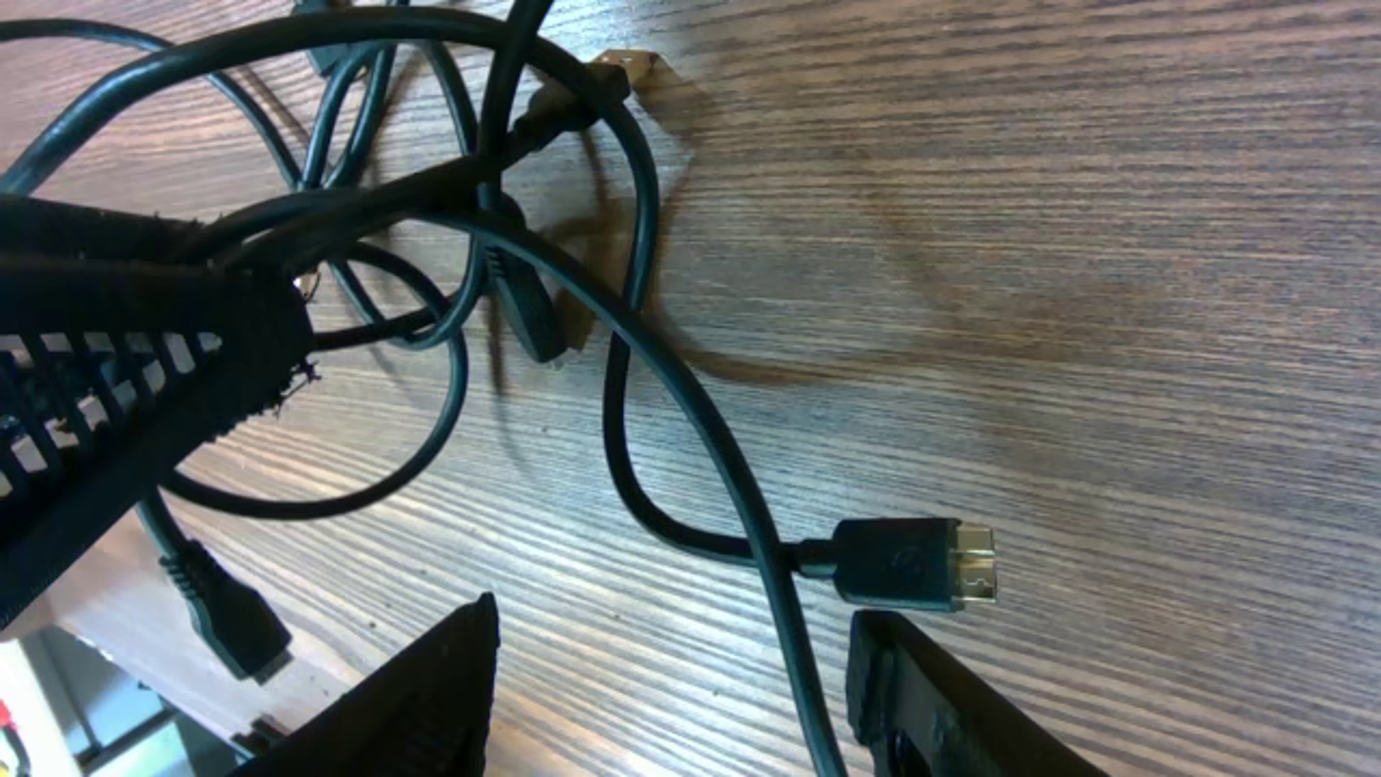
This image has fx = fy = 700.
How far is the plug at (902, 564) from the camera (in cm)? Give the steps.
Real span ≈ 3.4 cm
Edges: (797, 564), (993, 564)
Apparent span = 993 - 797 = 196 px
Depth = focal length · real span / apparent span = 700 · 3.4 / 196 = 12.1 cm
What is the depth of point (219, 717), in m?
0.51
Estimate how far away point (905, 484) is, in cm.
16.5
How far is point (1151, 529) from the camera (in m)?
0.14
